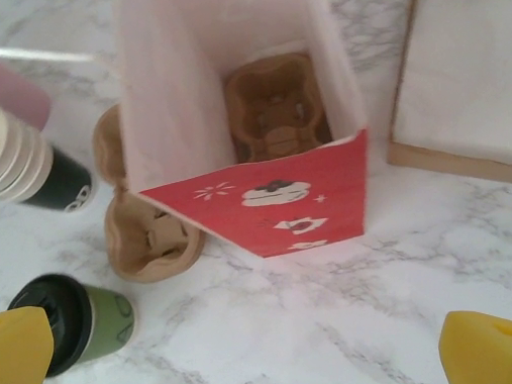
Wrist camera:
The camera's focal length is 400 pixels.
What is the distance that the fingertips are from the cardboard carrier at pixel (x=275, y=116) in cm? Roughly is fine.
Approx. 39 cm.
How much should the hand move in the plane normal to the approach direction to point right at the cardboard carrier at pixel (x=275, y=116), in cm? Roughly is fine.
3 cm right, then 6 cm down.
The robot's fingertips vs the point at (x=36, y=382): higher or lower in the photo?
Higher.
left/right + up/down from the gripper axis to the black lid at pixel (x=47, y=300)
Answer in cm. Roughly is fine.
17 cm left, then 17 cm down.
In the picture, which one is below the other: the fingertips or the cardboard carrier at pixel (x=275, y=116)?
The fingertips.
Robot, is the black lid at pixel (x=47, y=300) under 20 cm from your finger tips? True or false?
False.
